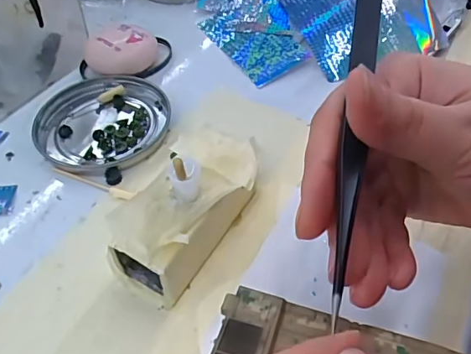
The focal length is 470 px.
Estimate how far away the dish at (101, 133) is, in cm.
29.4
